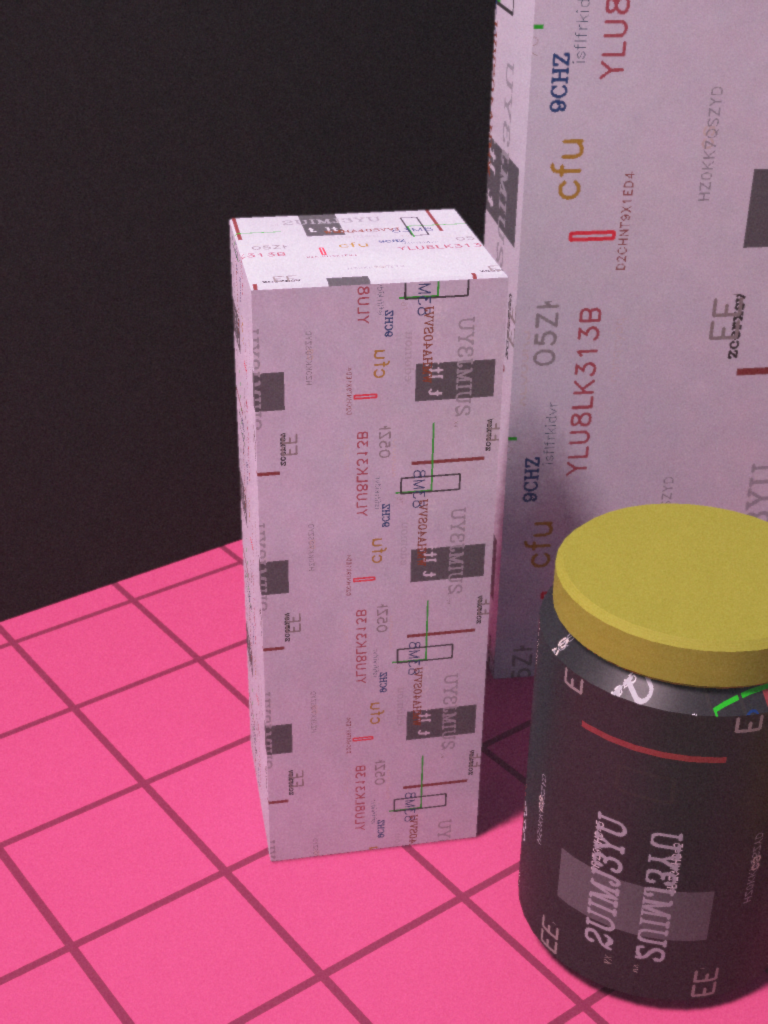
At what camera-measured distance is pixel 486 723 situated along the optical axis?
21.33 inches

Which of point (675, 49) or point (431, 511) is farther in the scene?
point (675, 49)

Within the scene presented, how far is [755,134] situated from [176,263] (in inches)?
9.45

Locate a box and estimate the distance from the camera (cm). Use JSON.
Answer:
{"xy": [366, 520], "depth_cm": 41.6}

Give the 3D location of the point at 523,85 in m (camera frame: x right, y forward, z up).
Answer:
(0.046, 0.462, 0.141)

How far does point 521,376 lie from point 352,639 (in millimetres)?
126

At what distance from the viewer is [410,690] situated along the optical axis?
17.67 inches

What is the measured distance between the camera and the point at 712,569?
0.39m

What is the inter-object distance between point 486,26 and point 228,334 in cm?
18.3

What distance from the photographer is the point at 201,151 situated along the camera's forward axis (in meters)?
0.57

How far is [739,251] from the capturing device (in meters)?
0.49

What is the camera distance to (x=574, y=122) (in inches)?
18.19

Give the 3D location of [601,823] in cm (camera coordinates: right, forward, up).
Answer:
(6.1, 39.4, -8.8)

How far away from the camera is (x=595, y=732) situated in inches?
15.07

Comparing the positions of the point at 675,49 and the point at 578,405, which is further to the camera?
the point at 578,405

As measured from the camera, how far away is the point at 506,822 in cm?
49.2

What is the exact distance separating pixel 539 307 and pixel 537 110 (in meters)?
0.07

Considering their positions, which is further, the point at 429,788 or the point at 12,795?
the point at 12,795
